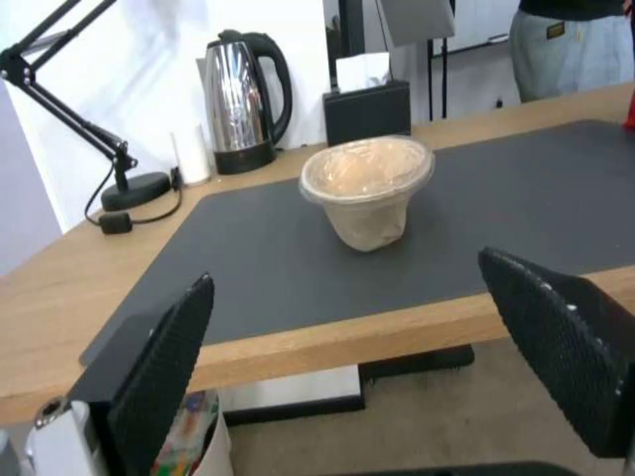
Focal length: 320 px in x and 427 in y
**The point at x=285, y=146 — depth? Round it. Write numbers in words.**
ninety-two centimetres

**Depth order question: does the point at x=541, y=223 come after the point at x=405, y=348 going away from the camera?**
yes

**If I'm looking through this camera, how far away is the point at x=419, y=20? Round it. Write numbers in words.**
one hundred eighty-six centimetres

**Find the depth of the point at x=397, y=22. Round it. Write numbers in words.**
two hundred centimetres

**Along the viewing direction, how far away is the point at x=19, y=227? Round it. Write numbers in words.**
eighty-nine centimetres

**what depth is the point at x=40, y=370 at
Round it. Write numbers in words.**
thirty centimetres

